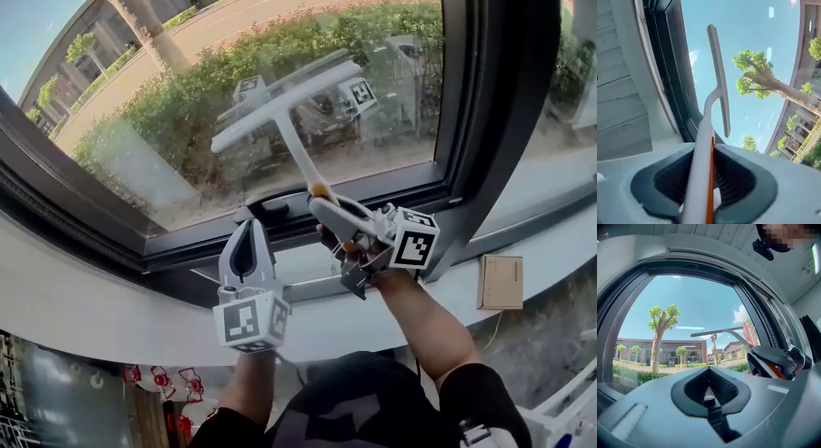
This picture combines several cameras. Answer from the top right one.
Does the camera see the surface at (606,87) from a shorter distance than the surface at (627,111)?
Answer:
yes
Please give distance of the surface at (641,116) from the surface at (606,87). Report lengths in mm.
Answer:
My estimate is 685 millimetres.
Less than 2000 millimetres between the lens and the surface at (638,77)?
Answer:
yes
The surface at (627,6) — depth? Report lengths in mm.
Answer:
Roughly 628 millimetres from the viewpoint.
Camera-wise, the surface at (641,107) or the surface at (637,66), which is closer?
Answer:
The surface at (637,66) is closer.
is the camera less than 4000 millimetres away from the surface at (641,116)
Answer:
yes
